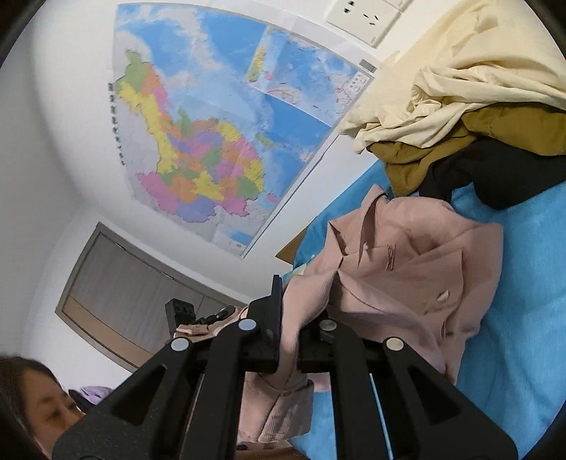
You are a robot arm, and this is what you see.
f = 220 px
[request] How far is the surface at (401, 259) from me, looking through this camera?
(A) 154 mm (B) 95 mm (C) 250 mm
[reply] (C) 250 mm
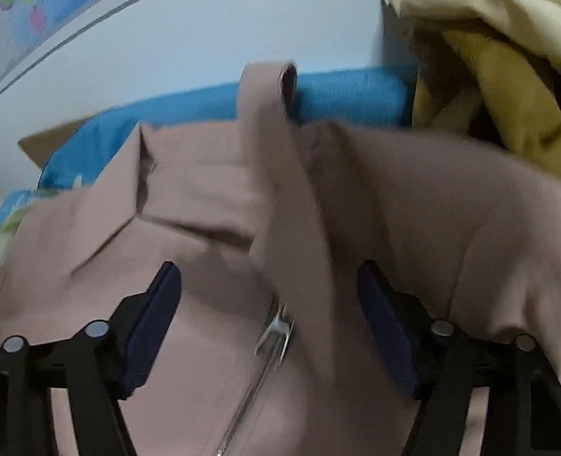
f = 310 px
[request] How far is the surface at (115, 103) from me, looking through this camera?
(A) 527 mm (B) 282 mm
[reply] (B) 282 mm
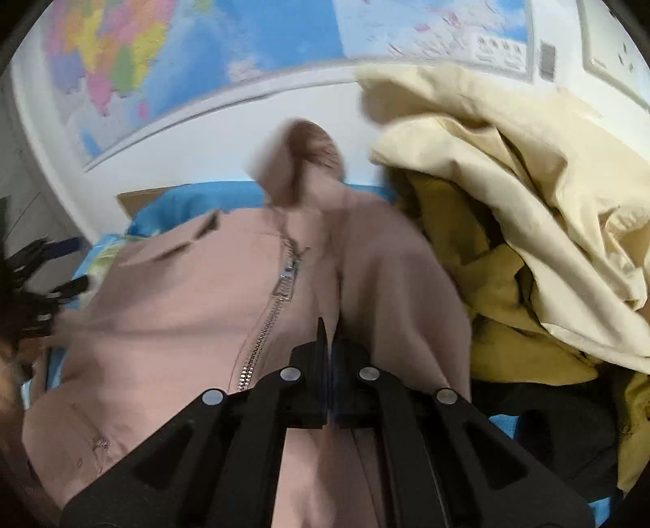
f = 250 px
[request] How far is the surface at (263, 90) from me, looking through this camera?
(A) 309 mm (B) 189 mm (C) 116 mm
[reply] (B) 189 mm
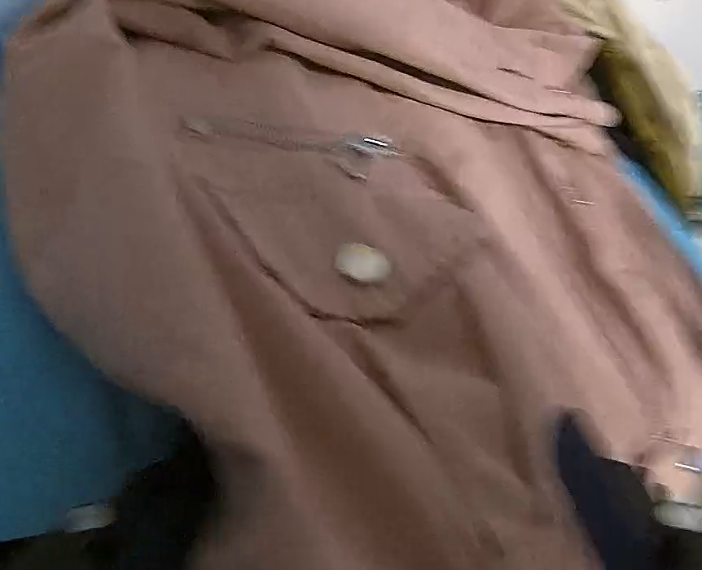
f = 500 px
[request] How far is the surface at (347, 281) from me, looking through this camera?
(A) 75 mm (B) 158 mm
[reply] (B) 158 mm
